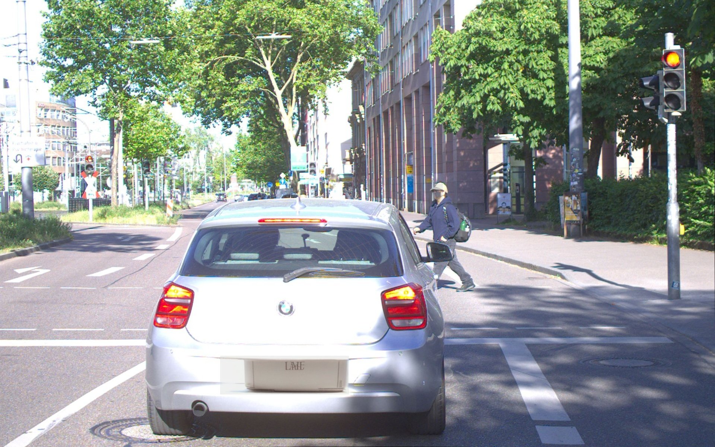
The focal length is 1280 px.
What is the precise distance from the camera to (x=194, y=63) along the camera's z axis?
64348 millimetres

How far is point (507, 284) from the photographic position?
20.4 meters

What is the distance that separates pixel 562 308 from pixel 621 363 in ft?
17.1

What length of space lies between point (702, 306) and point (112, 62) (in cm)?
4937

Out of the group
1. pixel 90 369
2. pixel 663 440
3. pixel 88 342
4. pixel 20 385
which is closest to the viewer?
pixel 663 440

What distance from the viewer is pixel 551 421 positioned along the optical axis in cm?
826

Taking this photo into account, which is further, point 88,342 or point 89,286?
point 89,286

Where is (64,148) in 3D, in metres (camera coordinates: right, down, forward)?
(-9.10, -2.19, 40.03)

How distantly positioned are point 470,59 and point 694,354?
89.0 feet

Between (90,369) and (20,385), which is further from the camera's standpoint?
(90,369)

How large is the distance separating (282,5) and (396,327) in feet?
238

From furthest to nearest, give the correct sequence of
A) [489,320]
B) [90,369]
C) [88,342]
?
1. [489,320]
2. [88,342]
3. [90,369]

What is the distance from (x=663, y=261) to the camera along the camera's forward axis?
930 inches

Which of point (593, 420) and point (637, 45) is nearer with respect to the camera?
point (593, 420)

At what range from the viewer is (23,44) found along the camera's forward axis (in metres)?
40.3

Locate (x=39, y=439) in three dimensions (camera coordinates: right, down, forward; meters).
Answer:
(-1.88, 1.30, 7.59)

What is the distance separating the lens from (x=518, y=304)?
16924mm

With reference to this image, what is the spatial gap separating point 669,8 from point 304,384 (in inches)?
1045

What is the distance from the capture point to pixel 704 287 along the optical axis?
61.6ft

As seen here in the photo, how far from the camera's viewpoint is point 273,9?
3074 inches

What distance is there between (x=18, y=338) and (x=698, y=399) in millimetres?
6798

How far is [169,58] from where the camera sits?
203 ft

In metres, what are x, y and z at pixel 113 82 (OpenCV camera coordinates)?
(-11.93, -6.65, 62.83)
